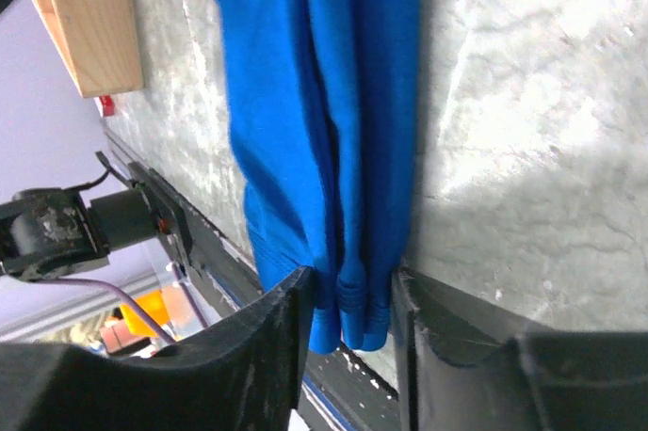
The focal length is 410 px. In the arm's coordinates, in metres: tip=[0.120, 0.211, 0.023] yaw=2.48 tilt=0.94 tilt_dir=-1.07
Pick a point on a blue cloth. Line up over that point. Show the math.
Blue cloth: pixel (322, 54)
Where the gripper would land: (354, 275)
Gap right in the picture: about -0.011 m
Gap up in the picture: about 0.074 m
Picture right, in the arm's axes = (cos(yaw), sin(yaw)) = (cos(2.48), sin(2.48)) = (-0.789, 0.614)
Picture up, in the arm's axes = (-sin(yaw), cos(yaw)) = (-0.614, -0.789)
Move = gap right * picture right + gap up * picture up = -0.011 * (-0.789, 0.614) + 0.074 * (-0.614, -0.789) = (-0.037, -0.065) m
Target = tip + move = (0.120, 0.211) + (-0.037, -0.065) = (0.083, 0.146) m
Length of the move = sqrt((-0.037)^2 + (-0.065)^2) = 0.075 m
Lined up before the move (within 0.02 m)? 0.075 >= 0.02, so no
